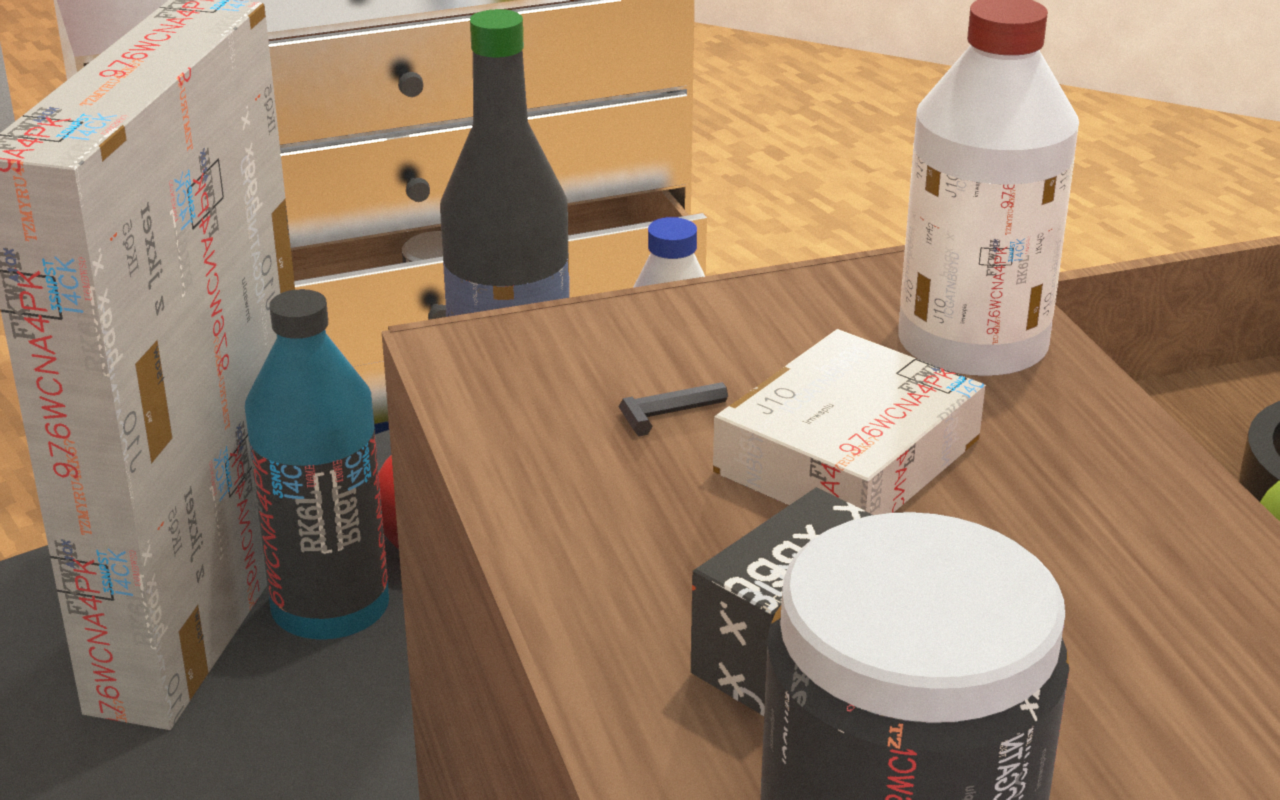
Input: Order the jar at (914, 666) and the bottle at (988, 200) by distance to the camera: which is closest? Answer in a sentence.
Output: Of the two, the jar at (914, 666) and the bottle at (988, 200), the one nearest the camera is the jar.
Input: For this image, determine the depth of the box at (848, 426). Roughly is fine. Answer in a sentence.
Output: The z-distance from the camera to the box at (848, 426) is 72 centimeters.
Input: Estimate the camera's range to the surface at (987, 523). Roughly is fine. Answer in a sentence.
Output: In camera coordinates, the surface at (987, 523) has a depth of 72 centimeters.
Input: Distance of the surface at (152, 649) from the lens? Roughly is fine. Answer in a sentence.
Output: Seen from the camera, the surface at (152, 649) lies at a depth of 100 centimeters.
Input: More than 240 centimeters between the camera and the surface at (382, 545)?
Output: No
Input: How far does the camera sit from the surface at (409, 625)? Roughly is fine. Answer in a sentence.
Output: Relative to the camera, the surface at (409, 625) sits at a depth of 91 centimeters.
